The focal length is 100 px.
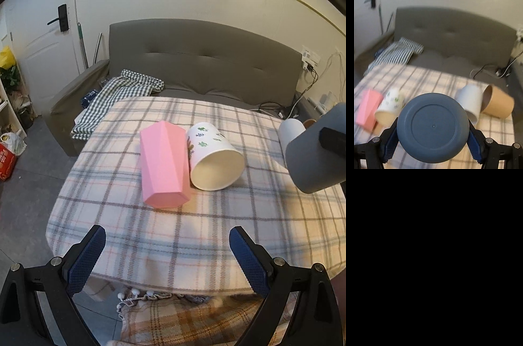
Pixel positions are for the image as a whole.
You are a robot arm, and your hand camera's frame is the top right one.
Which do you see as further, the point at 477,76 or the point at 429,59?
the point at 429,59

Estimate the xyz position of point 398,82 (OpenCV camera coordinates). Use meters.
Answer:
(-0.142, -0.009, 0.351)

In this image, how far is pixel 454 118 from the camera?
0.264 ft

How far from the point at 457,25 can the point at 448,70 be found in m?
0.398

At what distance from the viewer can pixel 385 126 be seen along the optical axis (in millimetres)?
230

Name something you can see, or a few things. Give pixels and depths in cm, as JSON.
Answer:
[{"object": "plain white cup", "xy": [471, 101], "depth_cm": 23.8}, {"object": "brown paper cup", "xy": [498, 104], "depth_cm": 24.2}, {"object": "blue cup", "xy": [433, 128], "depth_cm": 7.5}]

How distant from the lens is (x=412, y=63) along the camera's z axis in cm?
79.2

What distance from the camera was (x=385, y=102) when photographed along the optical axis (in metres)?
0.215

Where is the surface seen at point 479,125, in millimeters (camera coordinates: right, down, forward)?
(118, 114, 263)

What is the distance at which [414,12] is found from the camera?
775 millimetres

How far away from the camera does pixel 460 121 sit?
0.262ft

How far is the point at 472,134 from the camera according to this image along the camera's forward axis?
3.10 inches

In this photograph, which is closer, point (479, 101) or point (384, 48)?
point (479, 101)

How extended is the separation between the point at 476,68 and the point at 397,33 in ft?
2.759

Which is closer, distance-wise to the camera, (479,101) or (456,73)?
(479,101)

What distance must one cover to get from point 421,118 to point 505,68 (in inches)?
38.74

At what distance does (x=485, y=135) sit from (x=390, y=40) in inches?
44.44

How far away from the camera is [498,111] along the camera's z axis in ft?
0.822
